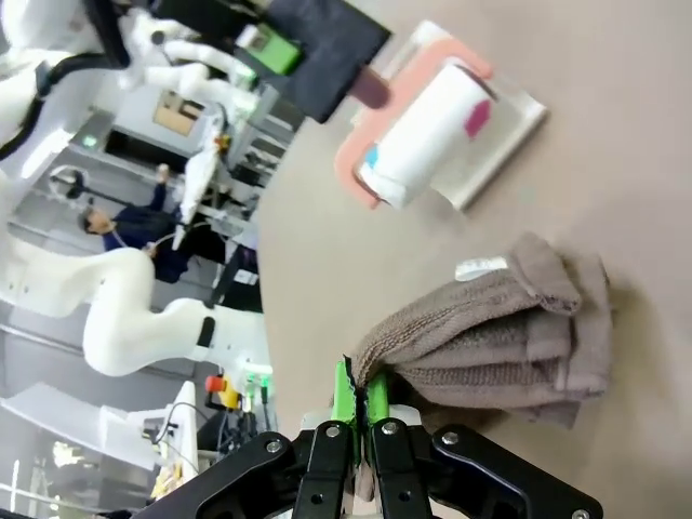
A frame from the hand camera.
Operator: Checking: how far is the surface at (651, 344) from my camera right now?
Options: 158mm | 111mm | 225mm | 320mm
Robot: 158mm
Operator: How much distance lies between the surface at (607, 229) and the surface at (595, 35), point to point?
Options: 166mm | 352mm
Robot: 166mm
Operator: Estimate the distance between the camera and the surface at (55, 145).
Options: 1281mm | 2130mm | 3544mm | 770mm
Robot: 3544mm
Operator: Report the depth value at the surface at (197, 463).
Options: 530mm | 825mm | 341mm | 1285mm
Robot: 825mm
